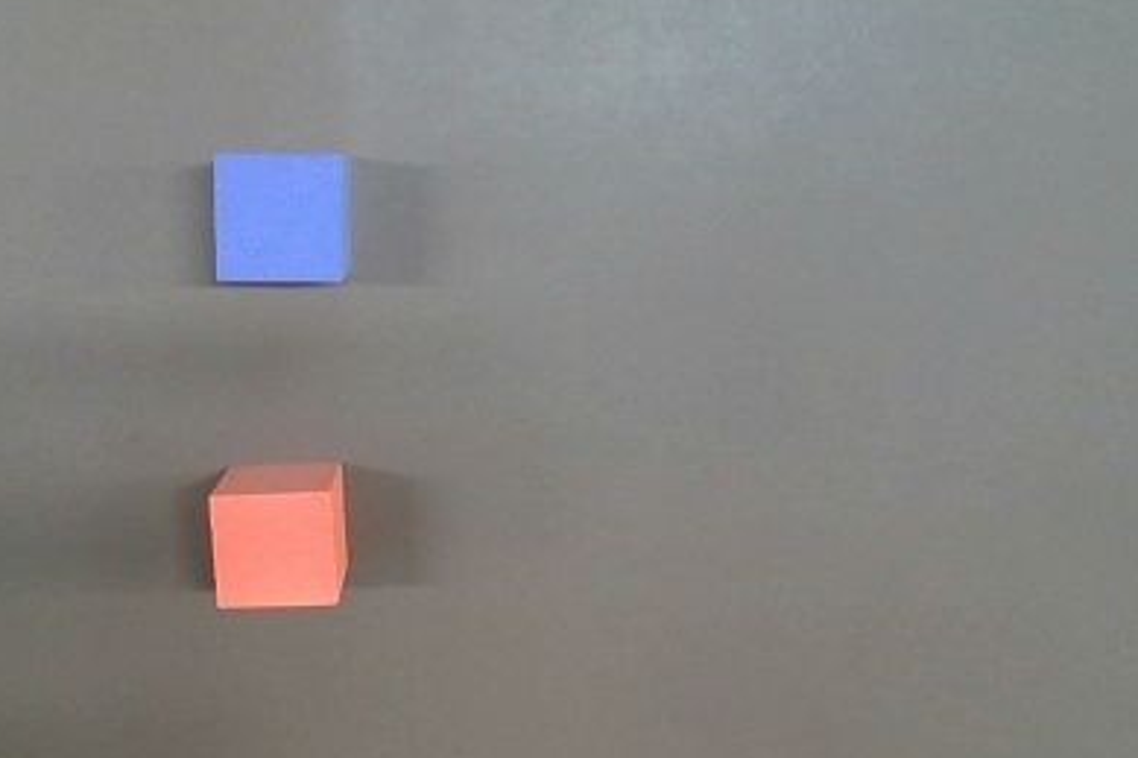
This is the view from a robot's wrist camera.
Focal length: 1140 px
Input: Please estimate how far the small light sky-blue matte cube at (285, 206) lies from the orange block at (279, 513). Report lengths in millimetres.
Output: Straight line: 152 millimeters.
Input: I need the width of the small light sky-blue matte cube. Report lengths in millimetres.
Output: Roughly 64 millimeters.
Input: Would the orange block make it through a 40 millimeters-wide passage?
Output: no
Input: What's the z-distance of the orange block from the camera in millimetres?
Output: Roughly 566 millimeters from the viewpoint.
